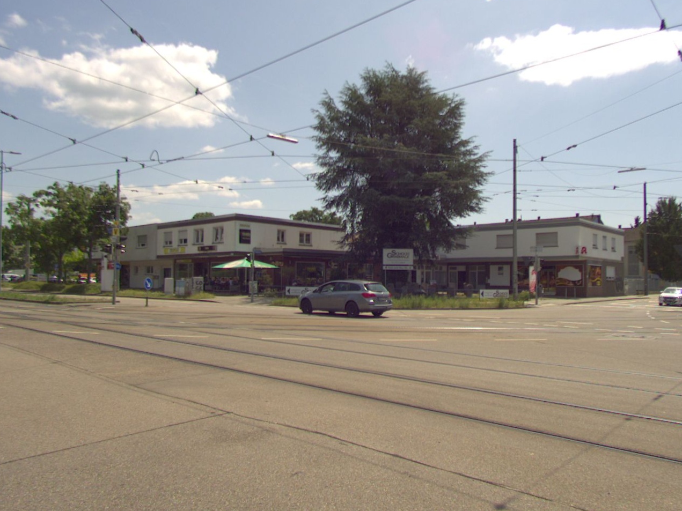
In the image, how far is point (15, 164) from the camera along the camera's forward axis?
67.6 ft

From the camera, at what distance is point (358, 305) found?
2115 centimetres

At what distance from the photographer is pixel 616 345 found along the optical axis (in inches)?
432

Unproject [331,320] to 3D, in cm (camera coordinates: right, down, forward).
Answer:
(-31, 202, 1724)

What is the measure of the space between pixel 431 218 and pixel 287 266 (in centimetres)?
1319

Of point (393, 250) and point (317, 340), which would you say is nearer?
point (317, 340)

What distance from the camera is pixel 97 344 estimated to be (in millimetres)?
10800

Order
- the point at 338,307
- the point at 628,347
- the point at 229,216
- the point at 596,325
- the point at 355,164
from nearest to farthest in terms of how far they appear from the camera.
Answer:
the point at 628,347 < the point at 596,325 < the point at 338,307 < the point at 355,164 < the point at 229,216

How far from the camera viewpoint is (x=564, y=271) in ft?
166

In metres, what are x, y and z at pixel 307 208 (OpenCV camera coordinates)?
(-4.44, -6.10, 71.71)

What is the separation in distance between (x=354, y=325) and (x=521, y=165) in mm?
27604

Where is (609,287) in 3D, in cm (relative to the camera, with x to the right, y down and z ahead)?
(2744, 314, 5401)

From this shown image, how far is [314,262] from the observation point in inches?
2139

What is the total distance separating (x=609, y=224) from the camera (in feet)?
177

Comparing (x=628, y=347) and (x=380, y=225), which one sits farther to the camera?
(x=380, y=225)

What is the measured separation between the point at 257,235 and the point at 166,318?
1251 inches

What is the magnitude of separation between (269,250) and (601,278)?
1276 inches

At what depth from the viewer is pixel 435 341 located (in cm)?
1169

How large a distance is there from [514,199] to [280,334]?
30.1 m

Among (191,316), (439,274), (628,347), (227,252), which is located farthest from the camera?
(439,274)

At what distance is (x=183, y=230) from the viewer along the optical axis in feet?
175

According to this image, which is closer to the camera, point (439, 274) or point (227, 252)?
point (227, 252)

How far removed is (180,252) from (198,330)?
41726 mm
